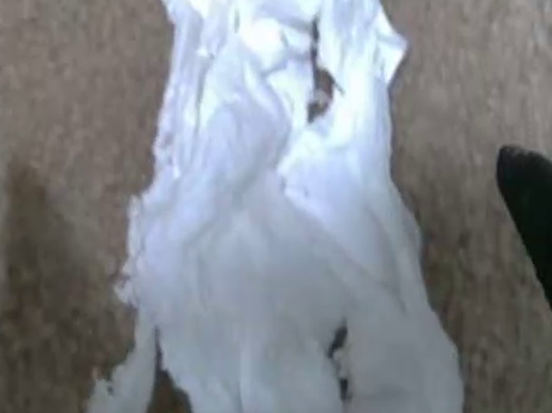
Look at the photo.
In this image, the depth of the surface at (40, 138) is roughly 122 mm.
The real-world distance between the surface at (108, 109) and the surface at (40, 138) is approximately 16 mm.
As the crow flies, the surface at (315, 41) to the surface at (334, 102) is 11 mm.
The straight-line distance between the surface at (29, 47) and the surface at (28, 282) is 41 mm.
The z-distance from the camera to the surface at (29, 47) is 126 mm.
